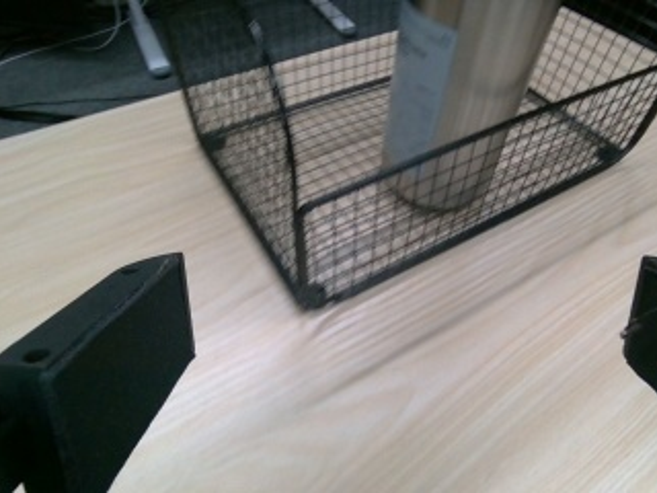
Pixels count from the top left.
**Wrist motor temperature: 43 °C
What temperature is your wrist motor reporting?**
My wrist motor is reporting 43 °C.

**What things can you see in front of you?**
I can see a black wire mesh basket, a metallic cylindrical object with a pale label, a light wood-grain surface, and my dark gripper fingers.

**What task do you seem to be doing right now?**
I seem to be working near a basket, perhaps to put something in it or take something out, though the exact task isn't clear.

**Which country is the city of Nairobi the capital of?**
Nairobi is the capital of Kenya.

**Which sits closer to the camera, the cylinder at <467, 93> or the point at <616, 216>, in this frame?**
the cylinder at <467, 93>

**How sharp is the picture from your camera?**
Slightly blurry and grainy.

